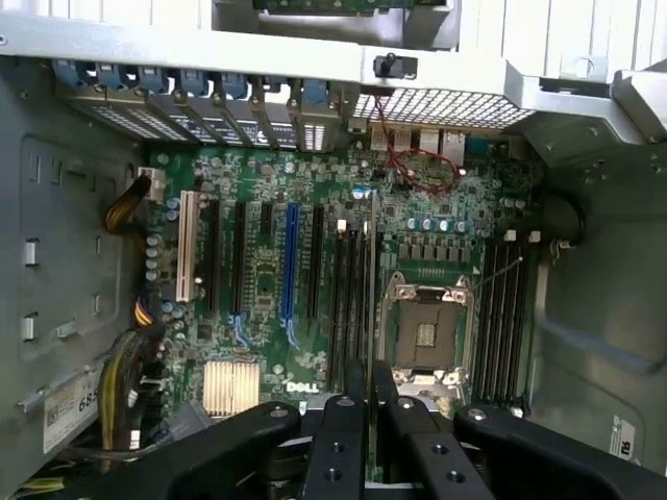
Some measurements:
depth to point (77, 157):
0.240 m.
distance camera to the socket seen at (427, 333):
0.342 m.
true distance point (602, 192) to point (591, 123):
0.081 m.
